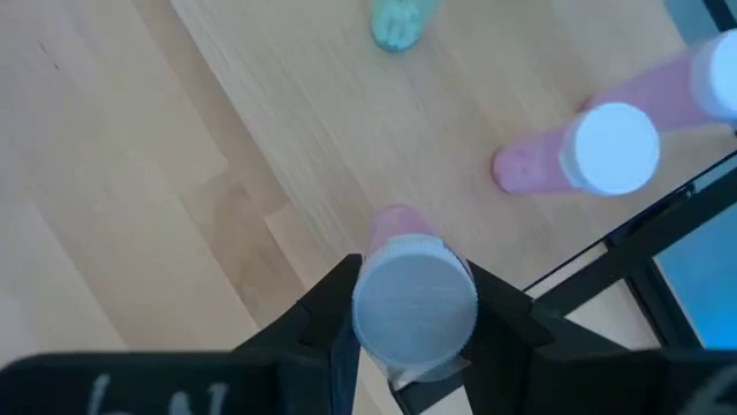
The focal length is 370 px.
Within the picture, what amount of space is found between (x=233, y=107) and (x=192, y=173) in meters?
0.162

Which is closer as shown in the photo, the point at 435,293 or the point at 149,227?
the point at 435,293

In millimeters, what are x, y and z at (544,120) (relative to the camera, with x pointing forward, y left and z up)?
(167, -79, 37)

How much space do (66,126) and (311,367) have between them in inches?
13.37

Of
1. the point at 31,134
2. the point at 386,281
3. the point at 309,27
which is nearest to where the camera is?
the point at 386,281

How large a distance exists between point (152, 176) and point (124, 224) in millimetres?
42

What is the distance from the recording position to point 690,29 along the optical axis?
175 mm

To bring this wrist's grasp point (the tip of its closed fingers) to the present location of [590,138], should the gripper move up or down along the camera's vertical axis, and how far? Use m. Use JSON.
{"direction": "up", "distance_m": 0.036}

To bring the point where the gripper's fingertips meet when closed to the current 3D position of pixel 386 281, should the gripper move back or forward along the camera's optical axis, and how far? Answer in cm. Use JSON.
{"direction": "back", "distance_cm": 3.3}

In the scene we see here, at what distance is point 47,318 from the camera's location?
285mm

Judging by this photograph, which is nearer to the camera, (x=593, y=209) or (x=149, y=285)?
(x=593, y=209)

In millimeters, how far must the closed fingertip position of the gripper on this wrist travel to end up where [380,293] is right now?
34

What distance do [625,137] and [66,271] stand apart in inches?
14.28

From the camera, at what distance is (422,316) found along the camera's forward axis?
3.02 inches

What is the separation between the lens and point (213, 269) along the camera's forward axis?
0.296 m

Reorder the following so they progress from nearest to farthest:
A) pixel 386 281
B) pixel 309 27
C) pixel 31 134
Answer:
pixel 386 281, pixel 309 27, pixel 31 134

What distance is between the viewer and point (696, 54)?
116 millimetres

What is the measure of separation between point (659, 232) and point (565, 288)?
0.141 feet

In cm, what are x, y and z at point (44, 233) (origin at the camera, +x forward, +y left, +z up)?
(28.5, 25.0, -2.3)

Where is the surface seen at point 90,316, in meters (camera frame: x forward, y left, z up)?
(0.288, 0.217, -0.087)

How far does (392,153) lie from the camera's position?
16.1 centimetres

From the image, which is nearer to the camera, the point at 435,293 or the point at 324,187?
the point at 435,293

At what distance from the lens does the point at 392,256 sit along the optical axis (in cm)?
7.6

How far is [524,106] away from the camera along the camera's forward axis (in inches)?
6.55

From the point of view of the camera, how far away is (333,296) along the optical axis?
0.247 feet

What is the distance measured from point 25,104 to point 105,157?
2.74 inches

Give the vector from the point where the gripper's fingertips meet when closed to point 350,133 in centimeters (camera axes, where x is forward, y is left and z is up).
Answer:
(5.0, 1.8, 4.9)
